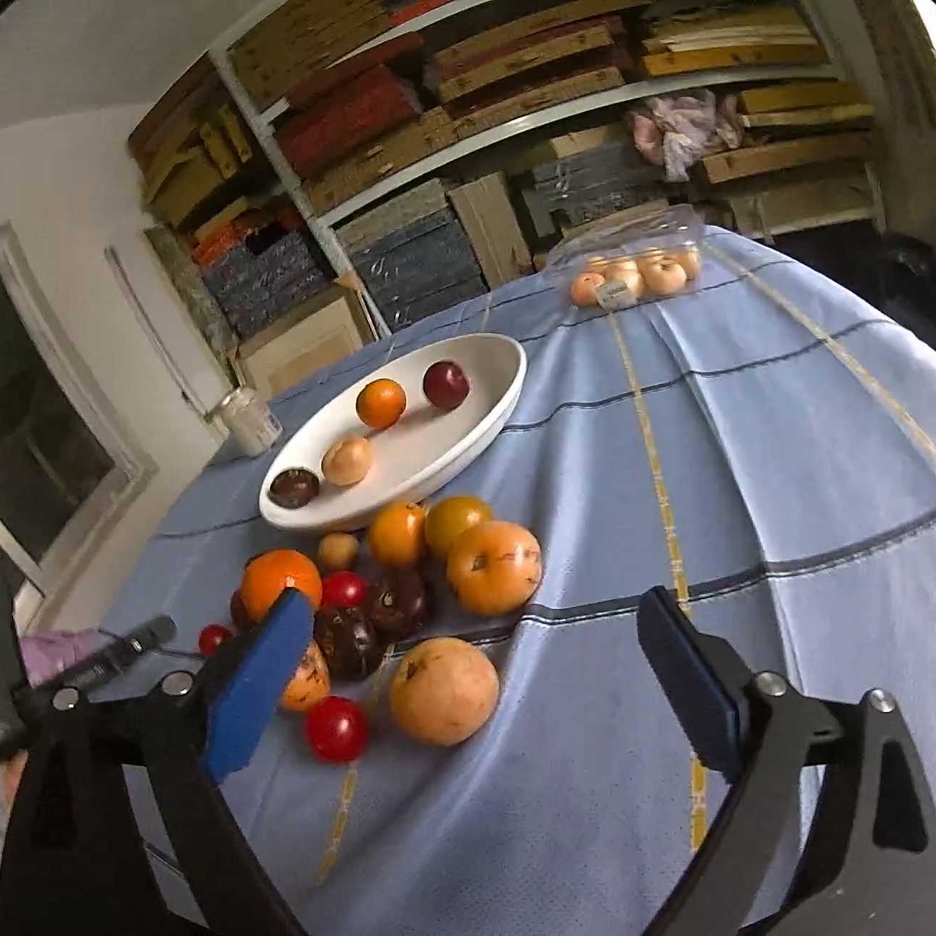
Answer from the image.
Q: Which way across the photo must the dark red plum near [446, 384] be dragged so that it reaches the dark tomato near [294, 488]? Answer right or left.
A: left
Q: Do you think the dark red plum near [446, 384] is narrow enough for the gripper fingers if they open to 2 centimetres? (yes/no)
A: no
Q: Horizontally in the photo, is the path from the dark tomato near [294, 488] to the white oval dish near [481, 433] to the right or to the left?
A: right
